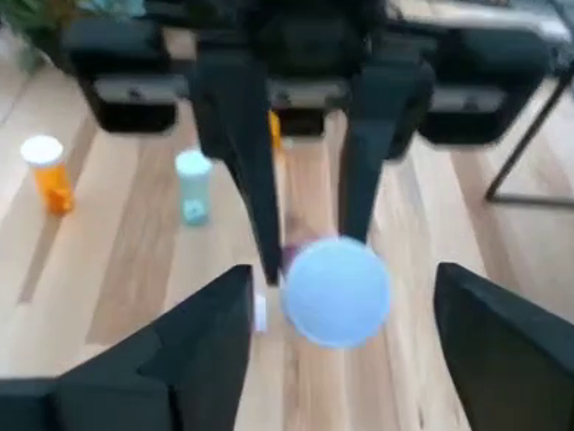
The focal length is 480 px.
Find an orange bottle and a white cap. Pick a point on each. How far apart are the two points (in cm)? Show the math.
Orange bottle: at (40, 149), depth ≈ 34.1 cm
White cap: at (335, 294), depth ≈ 11.3 cm
Offset in the image plane ≈ 20.5 cm
Depth offset = 34.1 - 11.3 = 22.8 cm
Straight-line distance = √(offset in the image plane² + depth offset²) = √(20.5² + 22.8²) = 30.7 cm
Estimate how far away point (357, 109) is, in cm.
17.3
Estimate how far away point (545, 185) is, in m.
0.498
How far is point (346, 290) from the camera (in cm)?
11.3
